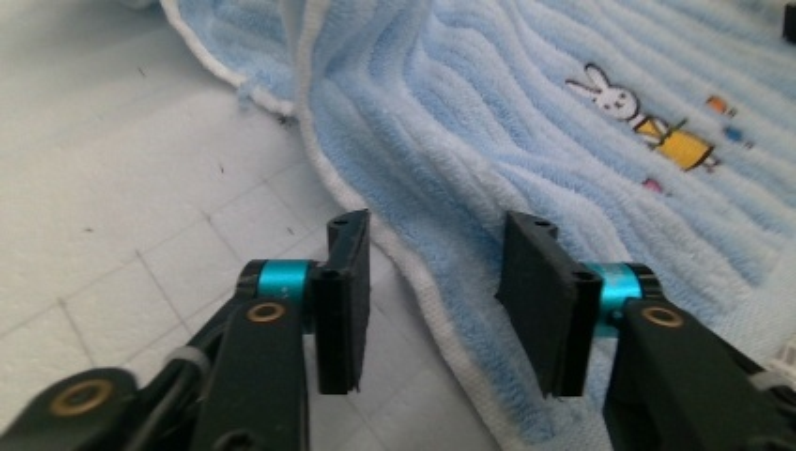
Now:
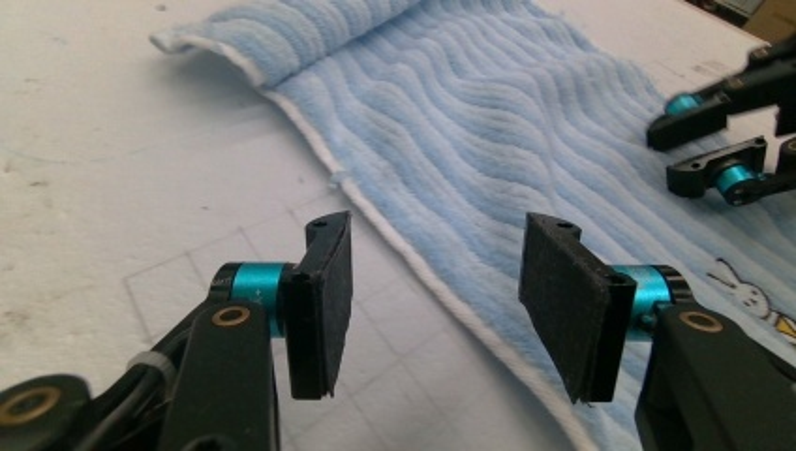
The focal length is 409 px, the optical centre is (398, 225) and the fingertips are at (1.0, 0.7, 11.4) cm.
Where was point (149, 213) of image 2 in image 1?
[9, 248]
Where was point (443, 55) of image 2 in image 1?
out of view
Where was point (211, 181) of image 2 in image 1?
[98, 188]
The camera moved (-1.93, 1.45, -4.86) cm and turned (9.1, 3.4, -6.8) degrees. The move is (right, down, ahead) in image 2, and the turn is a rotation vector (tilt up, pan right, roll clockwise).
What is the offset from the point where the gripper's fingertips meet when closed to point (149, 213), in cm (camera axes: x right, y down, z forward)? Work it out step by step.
Same point in image 1: (9, 248)
Lens distortion: small
Corrected for the turn = (9, 248) rotated by (-9.1, -3.4, 6.8) degrees = (-50, 266)
Parallax in x = -50 − 149 = -199 px
Pixels from centre = -50 − 398 = -448 px
Depth = (focal length × move right − pixels from centre × move ahead) ÷ parallax = (409 × (-1.93) − (-448) × (-4.86)) ÷ (-199) = (-789.37 − 2177.28) ÷ (-199) = -2966.65 ÷ (-199) = 14.9 cm
Right of the camera = (x − centre x) × depth ÷ focal length = (149 − 398) × 14.9 ÷ 409 = -9.1 cm
Down from the camera = (y − centre y) × depth ÷ focal length = (213 − 225) × 14.9 ÷ 409 = -0.4 cm
Offset = (right, down, depth) − fingertips = (-9.1, -0.4, 14.9) − (1.0, 0.7, 11.4) = (-10.1, -1.1, 3.5) cm
Would closing now pinch that exact spot? no
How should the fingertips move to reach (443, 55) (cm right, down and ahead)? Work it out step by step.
Same point in image 1: out of view, so can't triangulate
Depth by eye ≈ 24.4 cm
Right of the camera = (x − centre x) × depth ÷ focal length = (443 − 398) × 24.4 ÷ 409 = 2.7 cm
Down from the camera = (y − centre y) × depth ÷ focal length = (55 − 225) × 24.4 ÷ 409 = -10.1 cm
Offset = (right, down, depth) − fingertips = (2.7, -10.1, 24.4) − (1.0, 0.7, 11.4) = (1.7, -10.8, 13.0) cm
Would closing now pinch that exact spot? no
